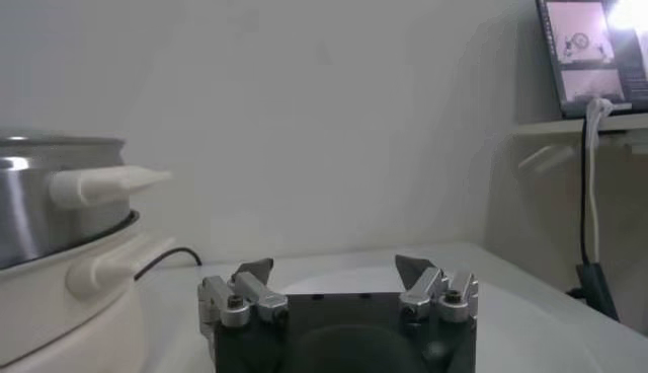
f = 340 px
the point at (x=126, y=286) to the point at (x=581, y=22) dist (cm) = 84
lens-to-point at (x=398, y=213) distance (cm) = 68
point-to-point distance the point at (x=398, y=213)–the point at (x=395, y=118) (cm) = 19
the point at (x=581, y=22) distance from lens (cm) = 63
